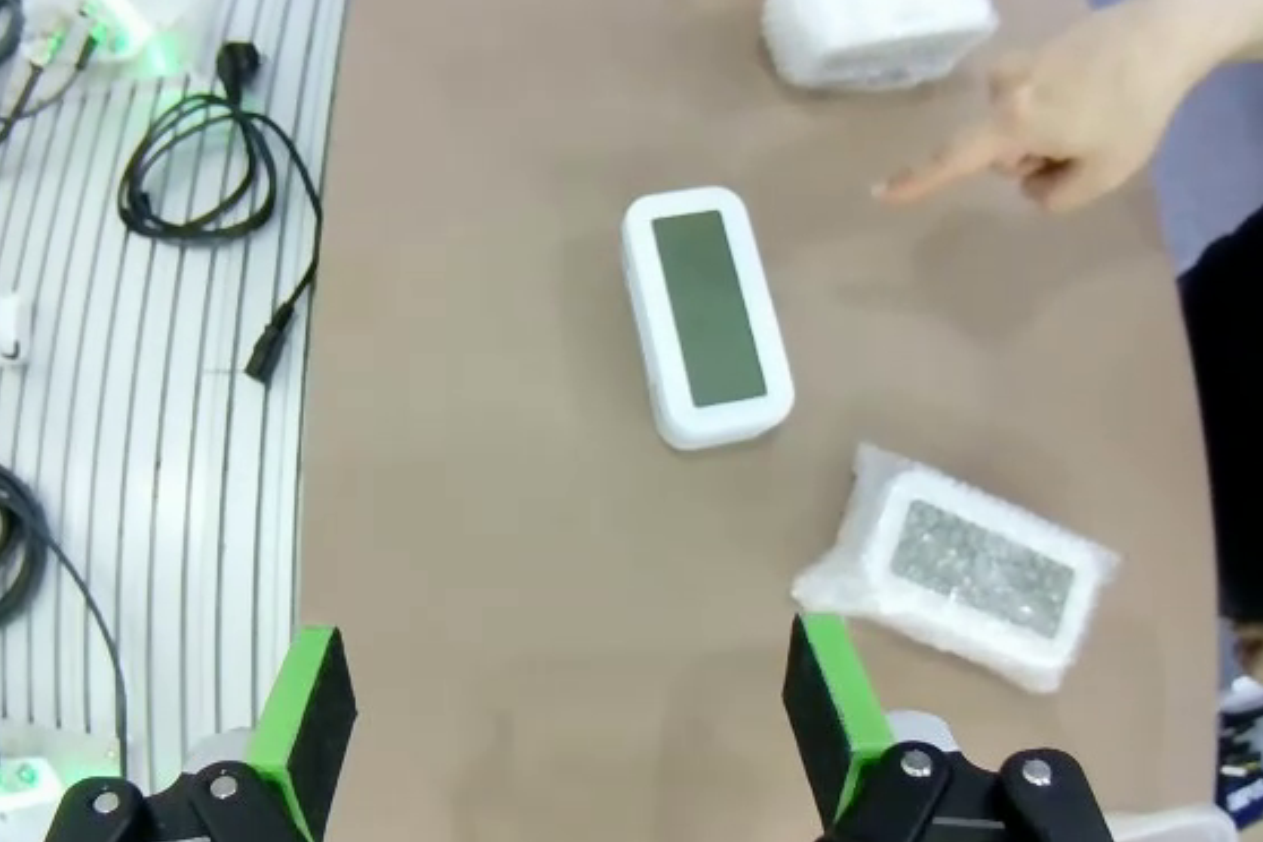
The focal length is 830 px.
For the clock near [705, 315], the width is 7.4 cm.
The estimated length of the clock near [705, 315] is 14.1 cm.
